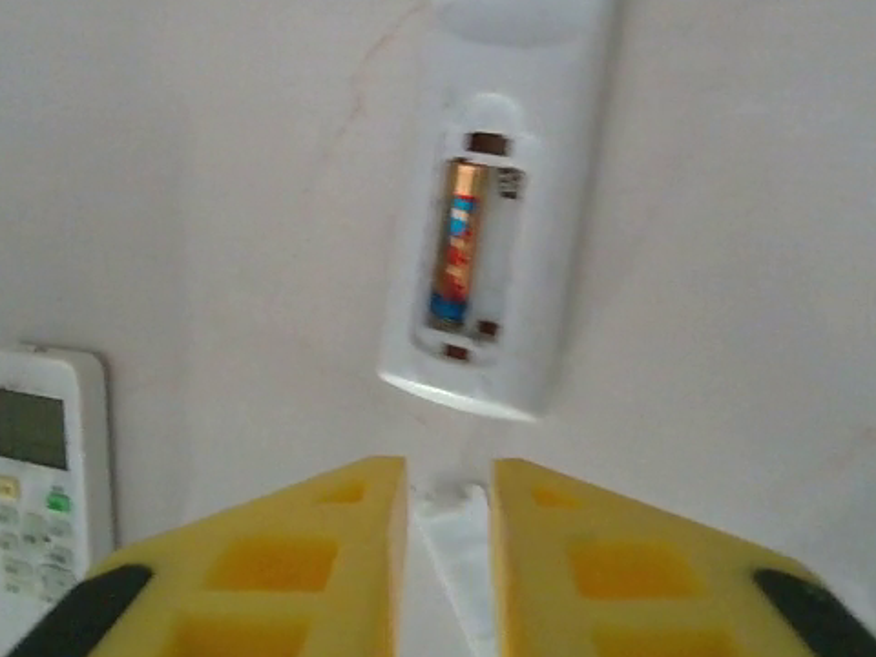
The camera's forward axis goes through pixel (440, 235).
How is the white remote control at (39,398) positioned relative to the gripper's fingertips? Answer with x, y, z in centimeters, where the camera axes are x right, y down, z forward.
(-14.5, 2.5, 16.1)
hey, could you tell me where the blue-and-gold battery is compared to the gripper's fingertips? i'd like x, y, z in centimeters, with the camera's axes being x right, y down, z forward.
(0.6, -4.7, 9.4)
